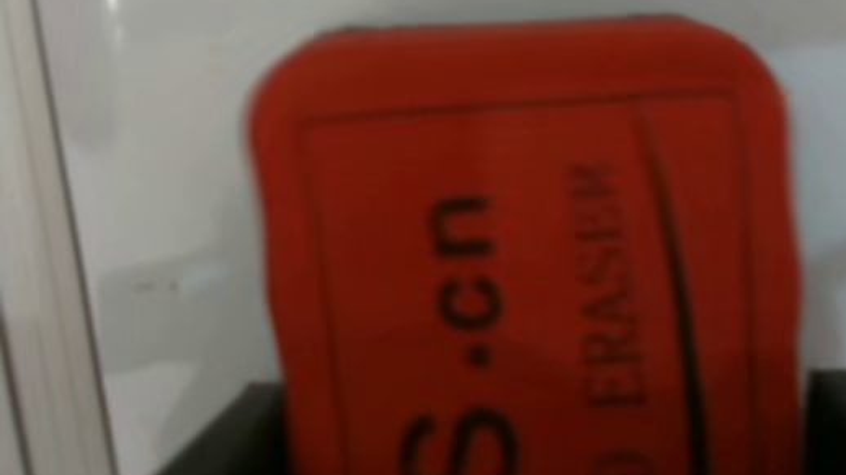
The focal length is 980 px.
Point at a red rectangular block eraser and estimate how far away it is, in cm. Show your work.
Position in the image: (534, 270)
Opposite edges: (269, 294), (797, 290)
Size in pixels = sqrt((797 - 269)^2 + (294 - 290)^2) = 528 px
True size: about 5.4 cm
Distance = focal length * true size / size in pixels = 980 * 5.4 / 528 = 10.0 cm
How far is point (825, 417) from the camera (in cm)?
11.3
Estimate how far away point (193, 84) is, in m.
0.12
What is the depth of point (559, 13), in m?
0.12
